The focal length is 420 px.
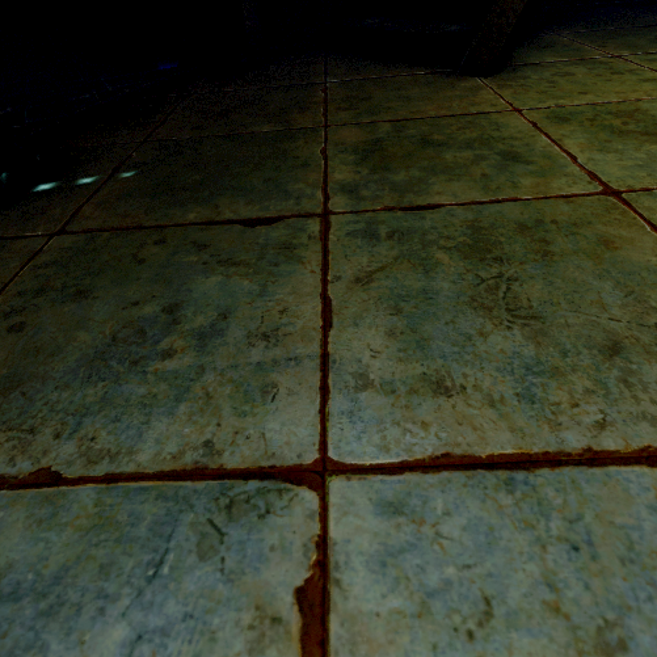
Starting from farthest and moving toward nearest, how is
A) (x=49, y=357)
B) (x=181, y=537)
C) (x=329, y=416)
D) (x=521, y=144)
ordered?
(x=521, y=144)
(x=49, y=357)
(x=329, y=416)
(x=181, y=537)

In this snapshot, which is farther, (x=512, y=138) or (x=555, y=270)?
(x=512, y=138)

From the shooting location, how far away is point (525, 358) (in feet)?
3.40

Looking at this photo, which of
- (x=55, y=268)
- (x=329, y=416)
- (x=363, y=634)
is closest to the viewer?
(x=363, y=634)

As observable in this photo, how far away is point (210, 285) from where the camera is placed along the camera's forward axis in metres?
1.38

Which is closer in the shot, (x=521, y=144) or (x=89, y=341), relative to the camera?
(x=89, y=341)

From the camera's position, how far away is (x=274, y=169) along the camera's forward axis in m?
2.07

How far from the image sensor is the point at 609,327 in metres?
1.09

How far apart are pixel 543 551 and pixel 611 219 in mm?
1258

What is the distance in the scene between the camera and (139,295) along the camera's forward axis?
137 centimetres

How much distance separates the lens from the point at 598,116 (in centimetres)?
228

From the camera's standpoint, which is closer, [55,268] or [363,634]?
[363,634]

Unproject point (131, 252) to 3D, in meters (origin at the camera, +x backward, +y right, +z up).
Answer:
(-1.58, -0.74, 0.29)

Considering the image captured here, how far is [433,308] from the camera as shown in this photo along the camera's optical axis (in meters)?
1.20

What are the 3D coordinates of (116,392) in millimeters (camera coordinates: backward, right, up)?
(-1061, -537, -162)

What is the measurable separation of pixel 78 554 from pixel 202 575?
0.81 ft

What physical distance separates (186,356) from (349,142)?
5.43 feet

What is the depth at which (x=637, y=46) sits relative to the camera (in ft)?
11.2

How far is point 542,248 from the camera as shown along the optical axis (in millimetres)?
1386

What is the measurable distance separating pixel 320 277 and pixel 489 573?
928mm

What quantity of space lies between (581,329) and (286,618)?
3.15ft

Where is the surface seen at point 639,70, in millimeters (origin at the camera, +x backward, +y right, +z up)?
(-2894, 2143, 1783)

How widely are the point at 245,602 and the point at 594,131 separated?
2509 millimetres
